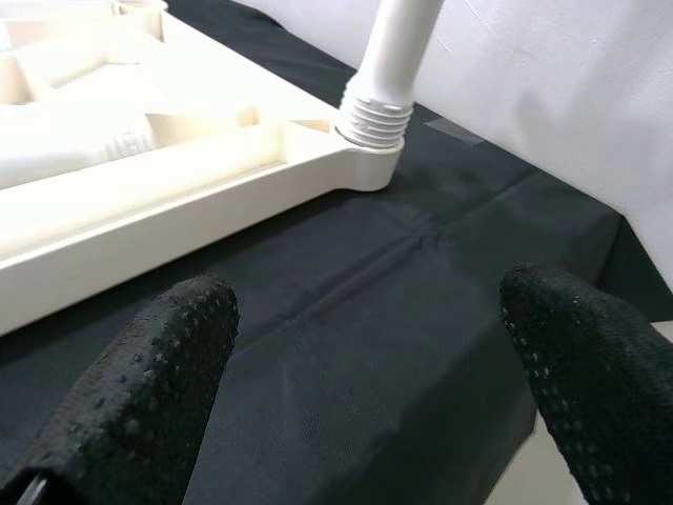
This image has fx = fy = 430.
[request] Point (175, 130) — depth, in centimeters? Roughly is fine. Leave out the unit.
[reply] 29
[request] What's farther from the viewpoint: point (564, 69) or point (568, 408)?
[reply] point (564, 69)
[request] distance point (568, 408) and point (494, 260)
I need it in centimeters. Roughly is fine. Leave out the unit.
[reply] 24
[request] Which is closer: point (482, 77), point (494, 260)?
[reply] point (494, 260)
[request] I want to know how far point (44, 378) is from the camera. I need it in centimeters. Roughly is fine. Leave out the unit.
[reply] 18
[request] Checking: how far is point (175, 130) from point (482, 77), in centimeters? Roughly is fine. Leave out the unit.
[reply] 35
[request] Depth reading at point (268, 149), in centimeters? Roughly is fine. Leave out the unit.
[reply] 31
